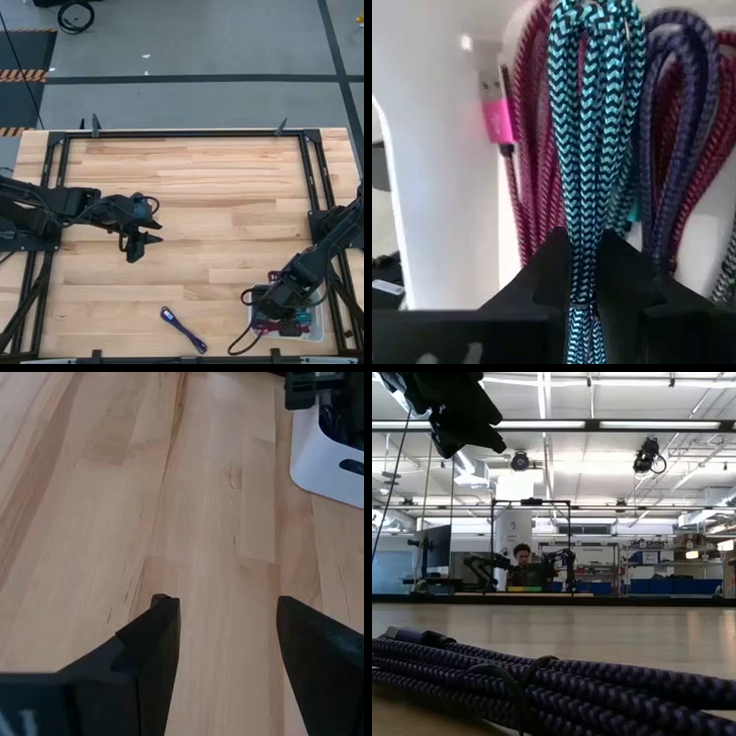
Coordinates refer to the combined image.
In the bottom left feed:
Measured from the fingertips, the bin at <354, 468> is 348 millimetres away.
